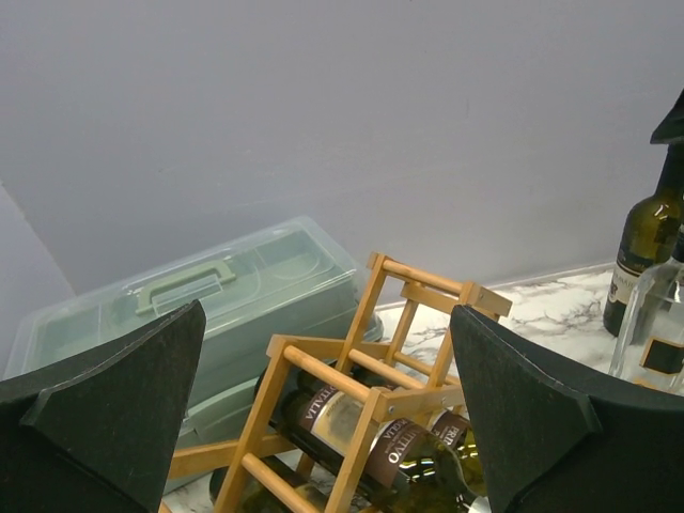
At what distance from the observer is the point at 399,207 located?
67.1cm

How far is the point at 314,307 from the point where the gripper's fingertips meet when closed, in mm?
355

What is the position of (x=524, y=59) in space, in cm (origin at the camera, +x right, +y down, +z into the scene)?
(24.7, -28.0, 57.3)

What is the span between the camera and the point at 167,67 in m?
0.530

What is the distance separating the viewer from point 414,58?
1.830ft

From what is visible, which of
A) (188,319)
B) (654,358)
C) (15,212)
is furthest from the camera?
(15,212)

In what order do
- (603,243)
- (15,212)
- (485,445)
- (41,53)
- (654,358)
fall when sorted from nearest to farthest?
1. (485,445)
2. (654,358)
3. (41,53)
4. (15,212)
5. (603,243)

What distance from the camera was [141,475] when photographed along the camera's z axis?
105 mm

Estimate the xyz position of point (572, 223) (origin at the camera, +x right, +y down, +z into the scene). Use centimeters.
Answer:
(39.4, -6.6, 72.3)

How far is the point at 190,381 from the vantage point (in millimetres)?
138

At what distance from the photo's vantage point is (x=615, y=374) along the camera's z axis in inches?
19.72

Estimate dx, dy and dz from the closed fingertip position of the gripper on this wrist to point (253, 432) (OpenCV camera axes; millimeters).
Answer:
(-76, 134, 225)

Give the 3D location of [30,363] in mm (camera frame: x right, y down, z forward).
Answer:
(-339, 110, 445)

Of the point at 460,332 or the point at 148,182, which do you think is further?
the point at 148,182

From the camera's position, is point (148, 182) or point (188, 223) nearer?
point (148, 182)

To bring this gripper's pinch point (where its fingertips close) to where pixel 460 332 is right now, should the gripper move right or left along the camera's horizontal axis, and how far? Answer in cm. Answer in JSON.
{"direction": "right", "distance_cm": 4.5}

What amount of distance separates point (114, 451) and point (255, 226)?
1.908ft

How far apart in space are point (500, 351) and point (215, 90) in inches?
21.80

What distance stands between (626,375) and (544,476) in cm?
50.7

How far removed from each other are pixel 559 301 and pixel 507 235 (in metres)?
0.141

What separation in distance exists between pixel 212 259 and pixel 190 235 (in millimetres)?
110

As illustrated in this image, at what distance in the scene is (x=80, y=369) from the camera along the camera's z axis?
0.088 metres

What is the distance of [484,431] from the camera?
0.374 feet

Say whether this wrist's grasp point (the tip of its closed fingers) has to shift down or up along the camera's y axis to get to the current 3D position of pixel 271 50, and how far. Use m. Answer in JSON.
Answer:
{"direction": "up", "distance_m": 0.290}

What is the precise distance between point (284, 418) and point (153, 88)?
0.444m

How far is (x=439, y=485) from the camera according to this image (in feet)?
1.049
